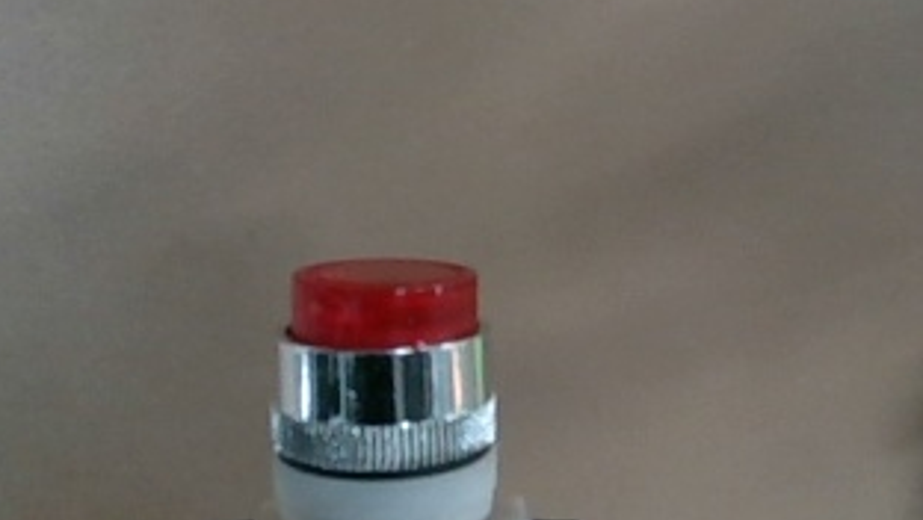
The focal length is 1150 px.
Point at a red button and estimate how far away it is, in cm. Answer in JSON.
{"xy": [347, 302], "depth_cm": 15.0}
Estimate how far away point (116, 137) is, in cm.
23.6
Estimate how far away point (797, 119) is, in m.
0.231
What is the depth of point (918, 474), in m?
0.257
